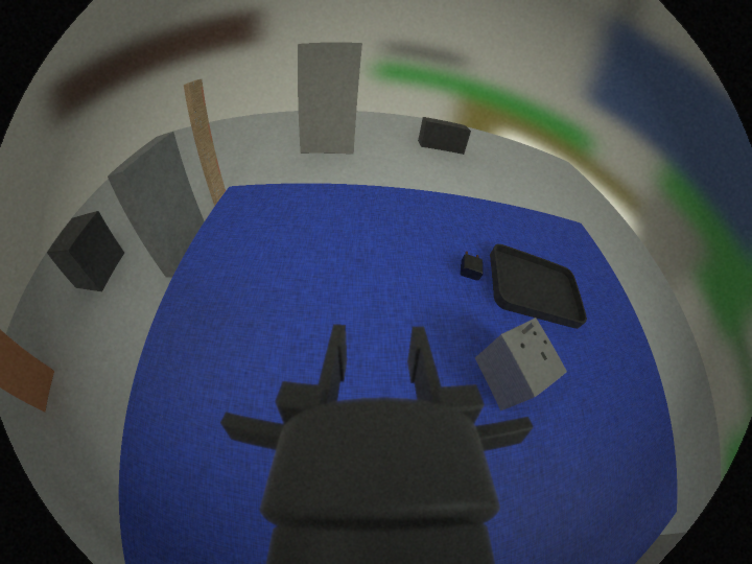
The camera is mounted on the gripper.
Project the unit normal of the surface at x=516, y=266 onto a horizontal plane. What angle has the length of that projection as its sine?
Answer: 0°
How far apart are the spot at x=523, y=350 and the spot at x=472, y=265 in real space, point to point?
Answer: 16 cm
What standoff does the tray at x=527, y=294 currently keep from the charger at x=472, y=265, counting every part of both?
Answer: 2 cm
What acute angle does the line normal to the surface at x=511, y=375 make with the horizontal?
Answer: 0°
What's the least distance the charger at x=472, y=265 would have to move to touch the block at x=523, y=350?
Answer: 10 cm
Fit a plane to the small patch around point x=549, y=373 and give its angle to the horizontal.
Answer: 0°
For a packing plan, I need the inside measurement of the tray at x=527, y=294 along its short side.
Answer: 12 cm
